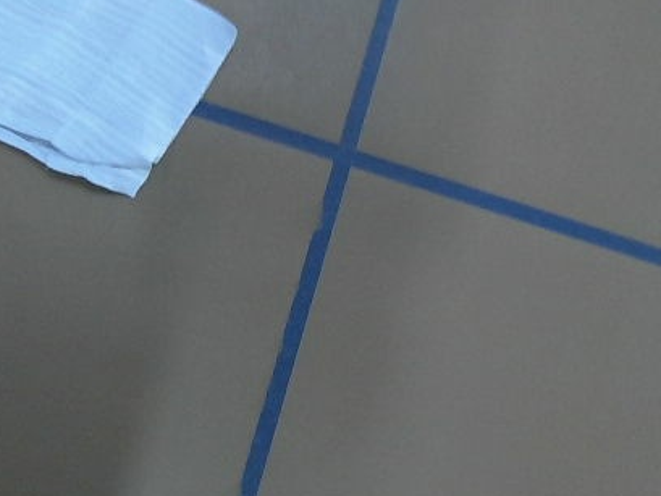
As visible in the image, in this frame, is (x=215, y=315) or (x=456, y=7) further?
(x=456, y=7)

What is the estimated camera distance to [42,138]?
1.261 ft

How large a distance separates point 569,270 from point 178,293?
217 mm

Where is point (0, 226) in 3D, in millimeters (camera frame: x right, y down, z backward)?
(-172, -11, -379)

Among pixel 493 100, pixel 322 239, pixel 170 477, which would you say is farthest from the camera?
pixel 493 100

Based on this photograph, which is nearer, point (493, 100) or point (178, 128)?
point (178, 128)

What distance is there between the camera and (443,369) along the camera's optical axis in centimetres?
41.3

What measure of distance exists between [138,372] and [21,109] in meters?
0.153

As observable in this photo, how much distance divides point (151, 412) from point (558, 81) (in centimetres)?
29.6

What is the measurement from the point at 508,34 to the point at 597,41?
55 mm

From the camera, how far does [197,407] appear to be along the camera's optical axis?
38.8cm

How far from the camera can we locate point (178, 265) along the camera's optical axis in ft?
1.291

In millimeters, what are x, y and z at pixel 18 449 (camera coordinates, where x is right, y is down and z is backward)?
(-155, 101, -370)

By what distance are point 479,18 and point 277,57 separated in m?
0.123

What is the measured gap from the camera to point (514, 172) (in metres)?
0.432

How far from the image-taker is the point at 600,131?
44.5 centimetres

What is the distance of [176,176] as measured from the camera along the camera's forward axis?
1.308 ft

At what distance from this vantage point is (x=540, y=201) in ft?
1.421

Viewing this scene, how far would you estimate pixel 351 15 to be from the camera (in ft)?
1.397

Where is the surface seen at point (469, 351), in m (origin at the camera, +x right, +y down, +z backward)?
(0.075, 0.055, -0.416)

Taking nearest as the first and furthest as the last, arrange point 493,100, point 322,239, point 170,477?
point 170,477 < point 322,239 < point 493,100

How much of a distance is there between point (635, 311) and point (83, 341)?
0.303m
